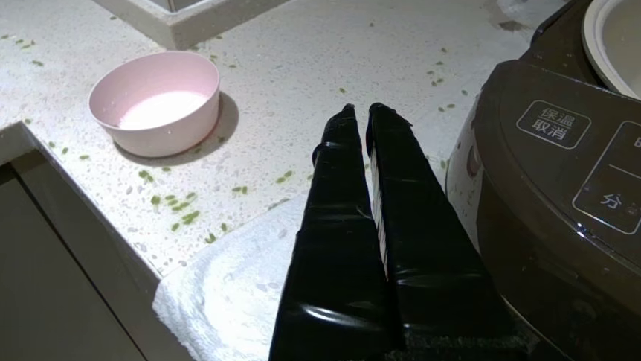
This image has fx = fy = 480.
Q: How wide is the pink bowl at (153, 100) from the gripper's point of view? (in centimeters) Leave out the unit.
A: 11.5
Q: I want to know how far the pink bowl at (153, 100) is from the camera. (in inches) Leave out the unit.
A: 19.9
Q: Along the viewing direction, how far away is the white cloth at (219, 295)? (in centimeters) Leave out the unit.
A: 34.3
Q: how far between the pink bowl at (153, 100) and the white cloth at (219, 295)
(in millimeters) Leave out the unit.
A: 247
